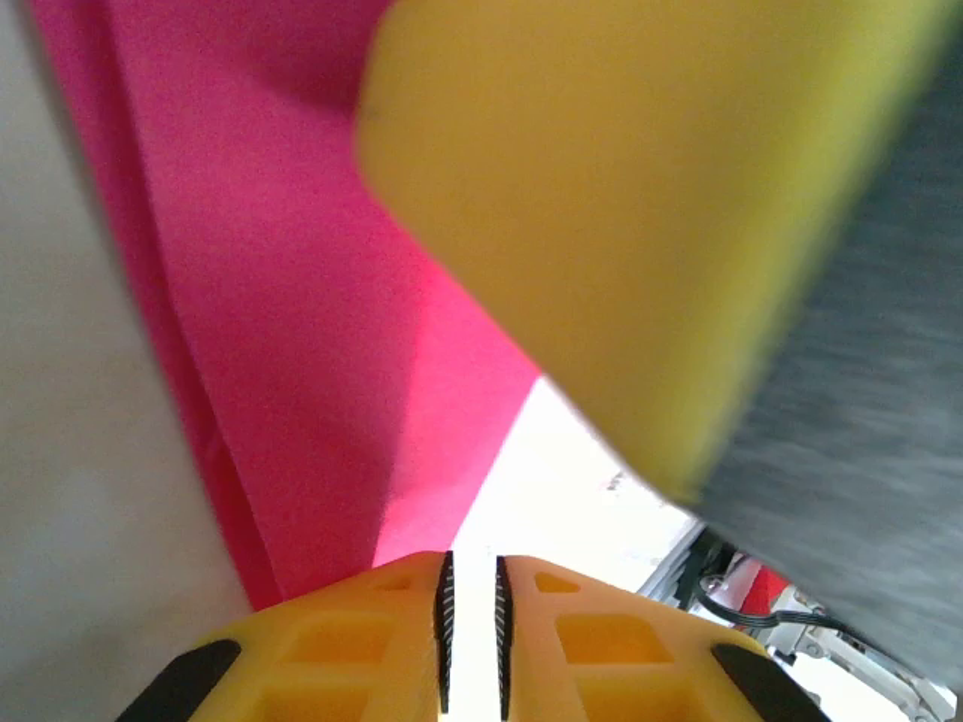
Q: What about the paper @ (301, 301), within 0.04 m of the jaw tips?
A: No.
